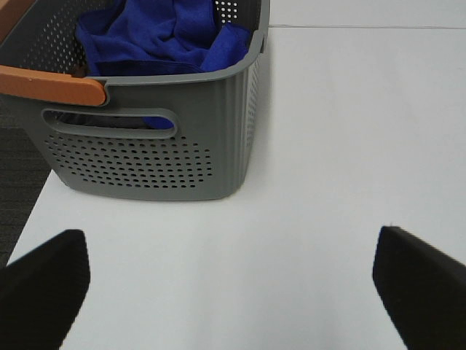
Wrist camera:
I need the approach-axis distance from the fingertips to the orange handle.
185 mm along the approach axis.

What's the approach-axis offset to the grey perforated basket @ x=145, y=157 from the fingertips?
235 mm in the pointing direction.

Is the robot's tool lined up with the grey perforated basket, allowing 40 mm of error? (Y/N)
N

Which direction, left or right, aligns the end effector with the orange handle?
Hmm, left.

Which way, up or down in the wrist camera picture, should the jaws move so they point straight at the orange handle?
Head up to aim at the orange handle.

